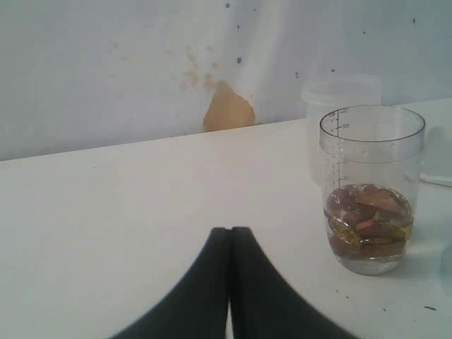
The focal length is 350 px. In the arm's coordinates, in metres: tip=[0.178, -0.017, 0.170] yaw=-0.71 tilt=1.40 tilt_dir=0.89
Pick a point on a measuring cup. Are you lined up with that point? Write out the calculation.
Measuring cup: at (372, 187)
Going straight down, the gripper lands: below the picture
Offset right in the picture ≈ 0.109 m
Offset up in the picture ≈ 0.151 m
Picture right, in the arm's axes = (cos(yaw), sin(yaw)) = (cos(-0.71), sin(-0.71)) = (0.758, -0.652)
Picture up, in the arm's axes = (-sin(yaw), cos(yaw)) = (0.652, 0.758)
Move = offset right · picture right + offset up · picture up = 0.109 · (0.758, -0.652) + 0.151 · (0.652, 0.758) = (0.181, 0.043) m
New position = tip + move = (0.178, -0.017) + (0.181, 0.043) = (0.359, 0.026) m
Distance to move = √(0.181² + 0.043²) = 0.186 m
Lined up (within 0.02 m)? 0.186 ≥ 0.02, so no
